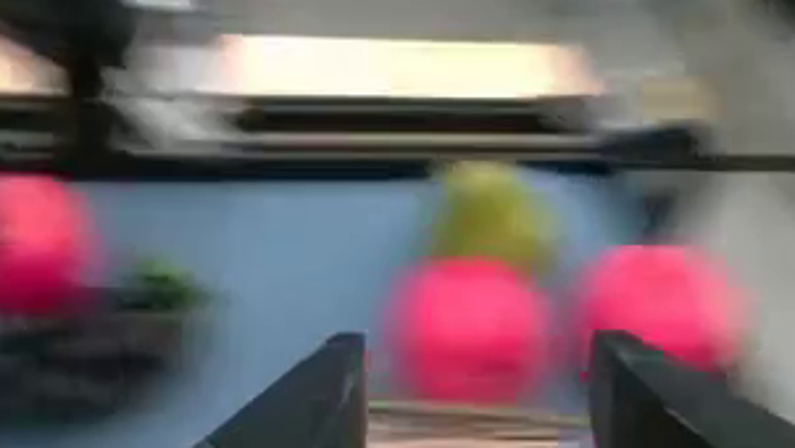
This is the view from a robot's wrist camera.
Which edge of the image, right or left, should be trimmed inward to remove the red round fruit at pixel (25, 214) while keeping the red ball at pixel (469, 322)?
=> left
If we want the red round fruit at pixel (25, 214) and the red ball less likely to touch, which way should the red ball be nudged sideways in the picture, left or right?
=> right
Moving your eyes downward from the top of the picture, which do you hit first: the red ball or the red round fruit at pixel (25, 214)?
=> the red round fruit
If you slide a card upward over the picture from the bottom, which of the red round fruit at pixel (25, 214) or the red ball disappears later?
=> the red round fruit
